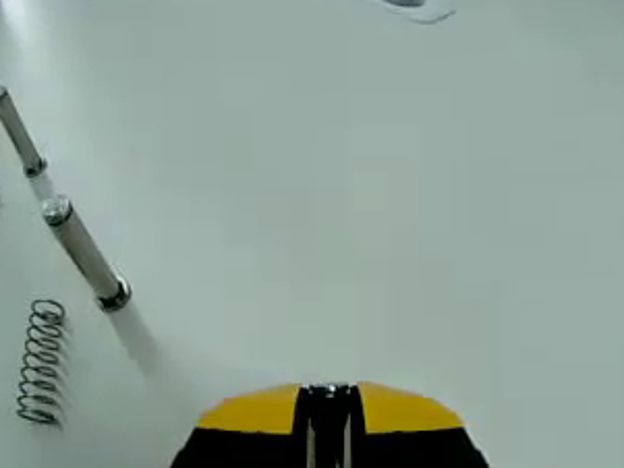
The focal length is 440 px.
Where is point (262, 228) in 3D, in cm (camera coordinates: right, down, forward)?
(-2.3, -0.2, 19.9)

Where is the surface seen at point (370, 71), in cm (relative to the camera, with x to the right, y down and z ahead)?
(3.9, -11.0, 27.9)

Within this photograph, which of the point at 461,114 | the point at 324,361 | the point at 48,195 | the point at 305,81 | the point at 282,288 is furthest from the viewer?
the point at 305,81

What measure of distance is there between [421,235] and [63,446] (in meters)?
0.178

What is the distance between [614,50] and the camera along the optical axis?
0.316m

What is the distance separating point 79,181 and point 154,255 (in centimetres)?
7.8

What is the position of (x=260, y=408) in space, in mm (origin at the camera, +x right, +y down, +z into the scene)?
(-12, 40, 93)

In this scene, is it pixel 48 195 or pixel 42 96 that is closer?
pixel 48 195

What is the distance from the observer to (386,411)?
0.091m

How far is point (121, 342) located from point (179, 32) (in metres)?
0.274

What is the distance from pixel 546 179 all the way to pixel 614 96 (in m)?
0.138

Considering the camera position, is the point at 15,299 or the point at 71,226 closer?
the point at 71,226

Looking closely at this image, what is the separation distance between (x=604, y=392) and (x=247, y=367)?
14.2cm

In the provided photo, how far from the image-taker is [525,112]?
0.249 meters

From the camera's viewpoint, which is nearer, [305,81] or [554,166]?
[554,166]

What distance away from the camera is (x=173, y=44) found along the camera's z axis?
31.7 centimetres

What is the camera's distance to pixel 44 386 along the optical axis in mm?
148

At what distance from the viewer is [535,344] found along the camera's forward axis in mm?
156

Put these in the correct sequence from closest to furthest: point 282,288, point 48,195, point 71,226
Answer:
1. point 71,226
2. point 282,288
3. point 48,195

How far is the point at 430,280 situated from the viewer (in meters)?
0.179

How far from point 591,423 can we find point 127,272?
0.204 m

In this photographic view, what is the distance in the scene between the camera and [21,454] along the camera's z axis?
129mm

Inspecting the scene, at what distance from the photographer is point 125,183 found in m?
0.219
